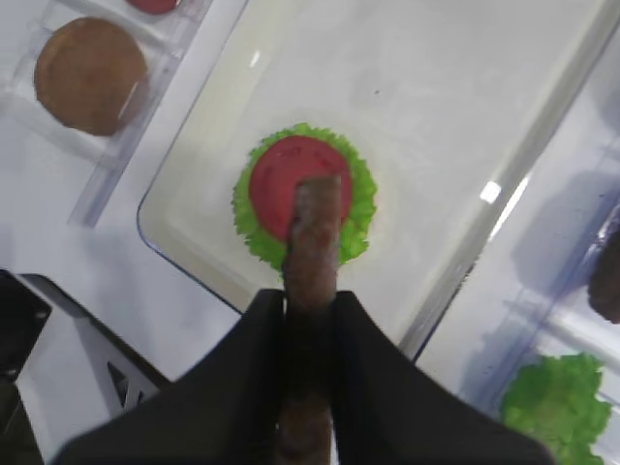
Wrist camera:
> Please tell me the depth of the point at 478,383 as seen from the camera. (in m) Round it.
~0.33 meters.
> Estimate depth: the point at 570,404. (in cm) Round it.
~25 centimeters.
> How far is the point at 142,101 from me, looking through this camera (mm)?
~434 millimeters.
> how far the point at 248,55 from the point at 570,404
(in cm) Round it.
~34 centimeters.
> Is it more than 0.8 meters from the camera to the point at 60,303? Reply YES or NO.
NO.
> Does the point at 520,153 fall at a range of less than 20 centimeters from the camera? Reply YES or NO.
NO.
